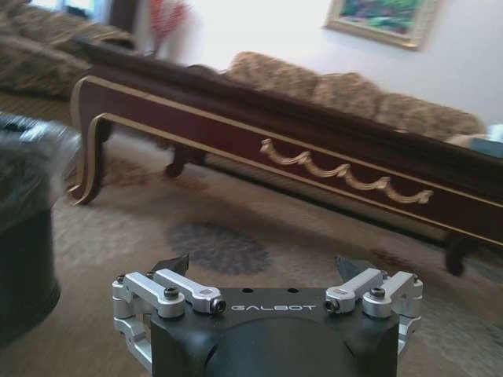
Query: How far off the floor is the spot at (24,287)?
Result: 15.0 cm
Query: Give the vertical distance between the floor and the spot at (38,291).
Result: 13.9 cm
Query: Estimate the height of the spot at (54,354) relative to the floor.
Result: 0.0 cm
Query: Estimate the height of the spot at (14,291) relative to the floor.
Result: 14.8 cm
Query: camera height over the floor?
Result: 43.2 cm
